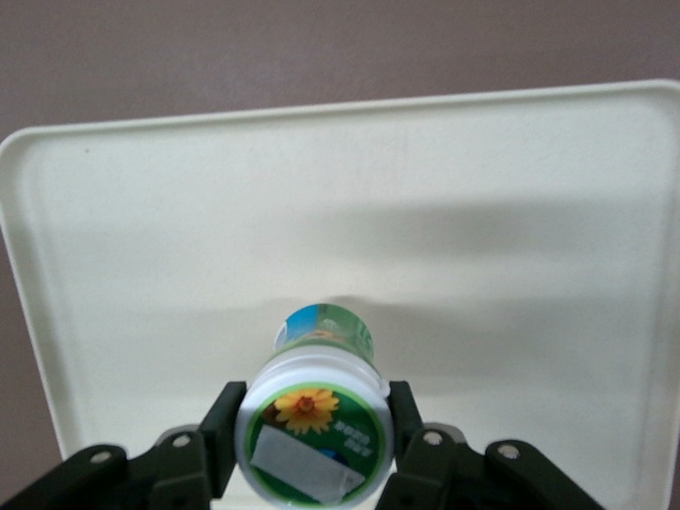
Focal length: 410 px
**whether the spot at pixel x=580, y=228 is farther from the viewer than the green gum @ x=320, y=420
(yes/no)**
yes

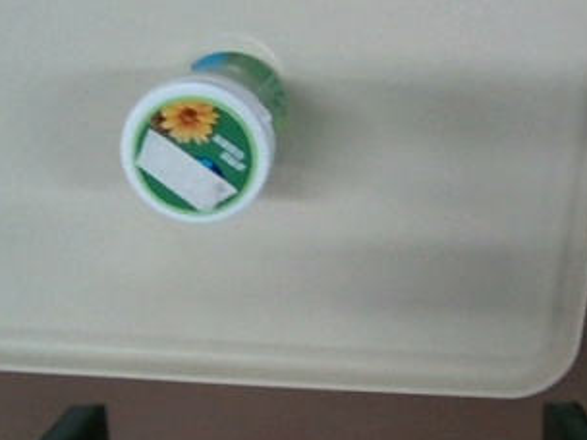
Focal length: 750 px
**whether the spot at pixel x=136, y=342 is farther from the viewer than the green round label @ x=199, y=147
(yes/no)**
yes

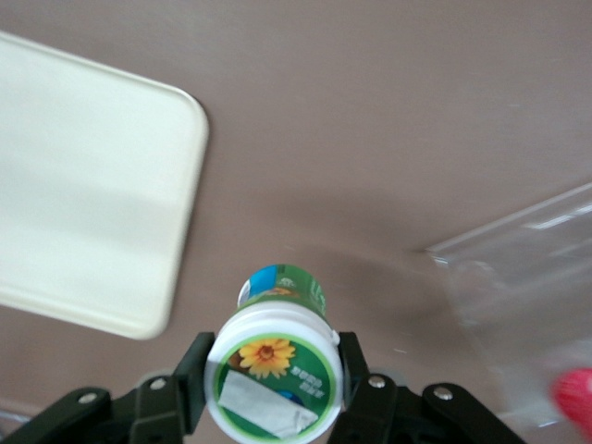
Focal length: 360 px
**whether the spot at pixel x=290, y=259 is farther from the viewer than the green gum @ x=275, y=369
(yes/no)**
yes

